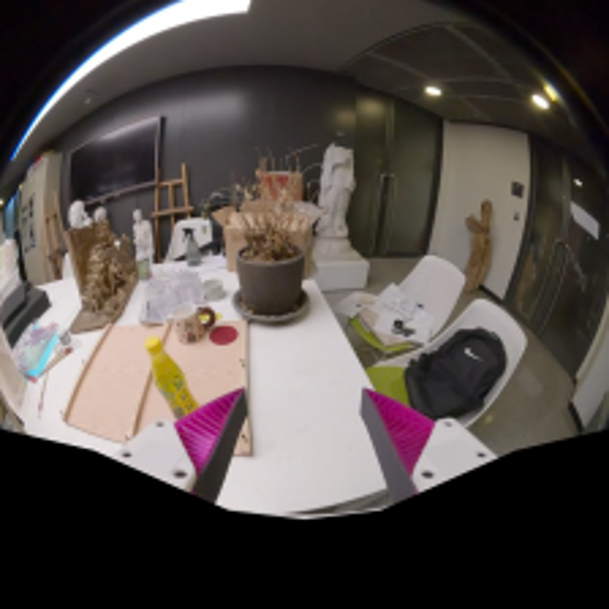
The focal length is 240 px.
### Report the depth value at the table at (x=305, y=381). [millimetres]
576 millimetres

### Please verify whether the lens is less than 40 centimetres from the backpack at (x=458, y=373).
Nope

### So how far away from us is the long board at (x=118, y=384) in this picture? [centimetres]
47.2 centimetres

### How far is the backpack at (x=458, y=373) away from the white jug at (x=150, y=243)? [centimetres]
288.5 centimetres

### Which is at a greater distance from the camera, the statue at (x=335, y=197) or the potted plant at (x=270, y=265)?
The statue

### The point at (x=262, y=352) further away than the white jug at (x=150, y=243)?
Nope

